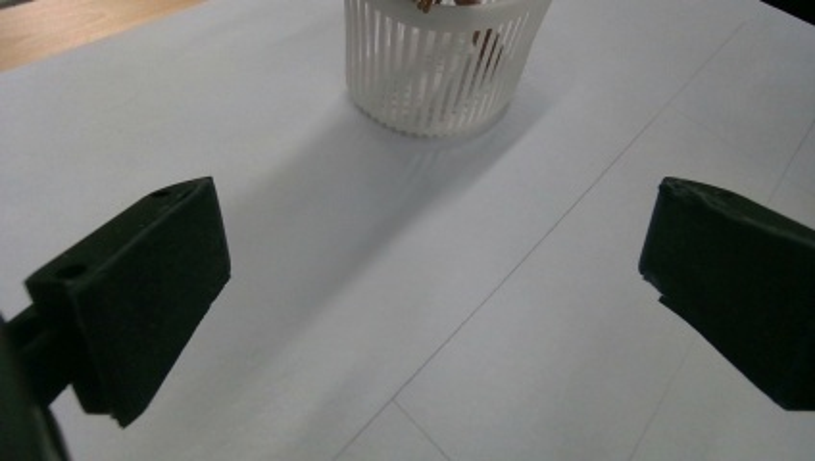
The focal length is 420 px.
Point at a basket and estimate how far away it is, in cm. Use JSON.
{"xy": [443, 66], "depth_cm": 21.9}
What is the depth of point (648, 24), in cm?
38.2
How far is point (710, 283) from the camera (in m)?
0.075
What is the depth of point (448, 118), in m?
0.255
